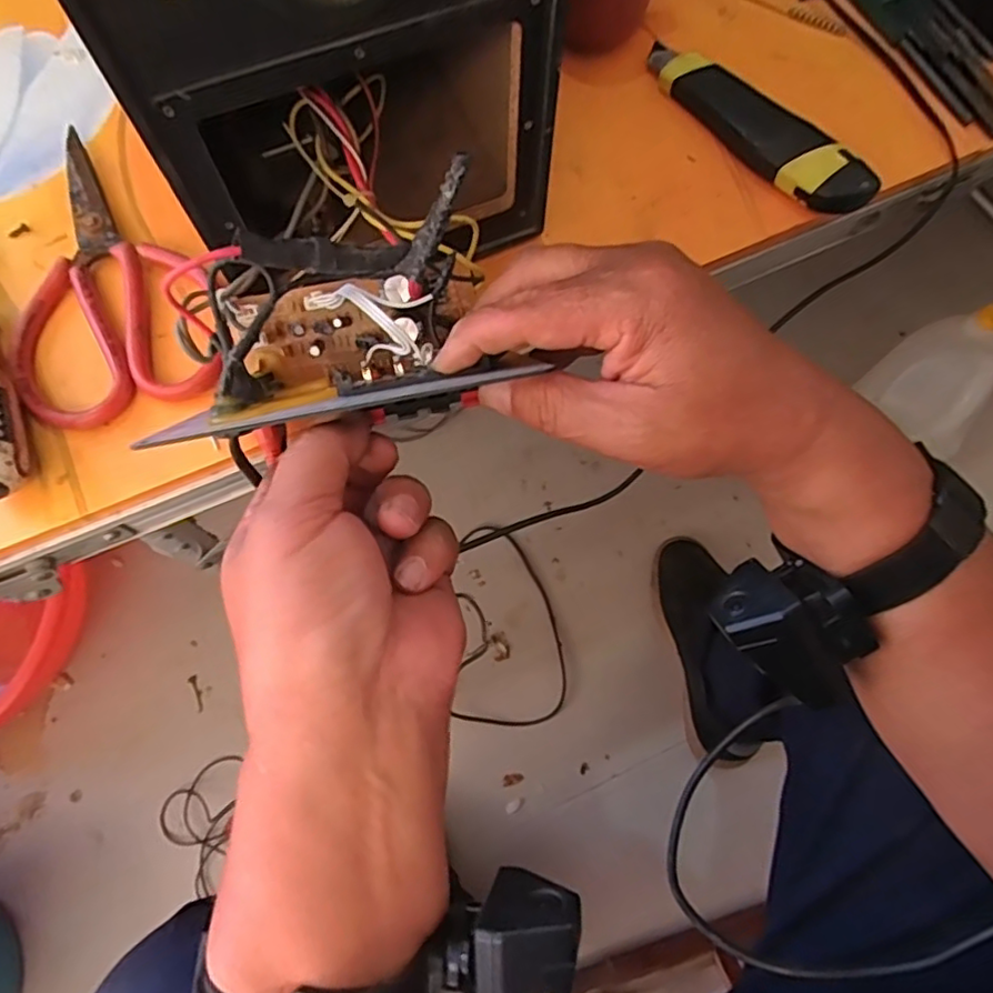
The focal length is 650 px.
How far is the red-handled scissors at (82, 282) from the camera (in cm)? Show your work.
Edge pixels: (71, 125), (69, 430)
True size parallel to the image plane: about 16.2 cm
Apparent size = sqrt((71 - 69)^2 + (430 - 125)^2) = 305 px
Distance from the camera = focal length * true size / apparent size = 650 * 16.2 / 305 = 34.5 cm
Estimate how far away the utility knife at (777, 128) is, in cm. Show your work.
Edge pixels: (649, 54), (865, 205)
True size parallel to the image plane: about 15.4 cm
Apparent size = sqrt((865 - 649)^2 + (205 - 54)^2) = 264 px
Distance from the camera = focal length * true size / apparent size = 650 * 15.4 / 264 = 37.9 cm
